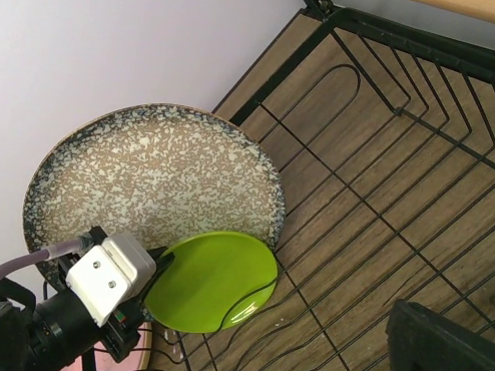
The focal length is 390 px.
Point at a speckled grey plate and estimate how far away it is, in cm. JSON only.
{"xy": [162, 172], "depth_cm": 40.0}
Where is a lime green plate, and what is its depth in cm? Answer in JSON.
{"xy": [222, 266], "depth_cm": 44.5}
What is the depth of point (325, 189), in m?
0.474
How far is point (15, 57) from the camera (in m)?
0.596
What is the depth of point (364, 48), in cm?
52.7
